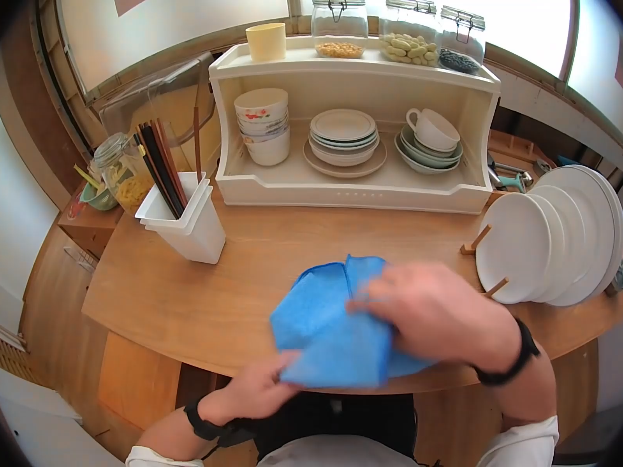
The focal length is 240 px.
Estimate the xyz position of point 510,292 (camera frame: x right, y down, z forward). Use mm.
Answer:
(307, 92, 268)

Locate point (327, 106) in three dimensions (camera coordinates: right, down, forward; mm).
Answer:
(42, -347, 590)

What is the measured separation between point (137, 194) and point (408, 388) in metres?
0.66

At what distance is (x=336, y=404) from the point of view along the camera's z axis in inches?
21.22

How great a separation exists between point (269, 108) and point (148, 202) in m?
0.28

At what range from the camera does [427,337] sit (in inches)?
5.98

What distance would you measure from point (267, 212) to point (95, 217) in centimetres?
80.1

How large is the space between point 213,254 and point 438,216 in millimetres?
446

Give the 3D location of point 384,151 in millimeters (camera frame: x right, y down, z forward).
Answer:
(169, -188, 515)

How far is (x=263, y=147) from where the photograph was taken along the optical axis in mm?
494

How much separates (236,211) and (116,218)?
23.74 inches

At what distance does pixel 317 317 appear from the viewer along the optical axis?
322 millimetres

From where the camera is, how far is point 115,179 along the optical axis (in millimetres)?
539

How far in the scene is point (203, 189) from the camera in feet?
1.07

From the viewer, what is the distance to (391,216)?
1.502 feet

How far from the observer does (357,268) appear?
0.38 metres

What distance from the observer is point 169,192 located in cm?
33.4
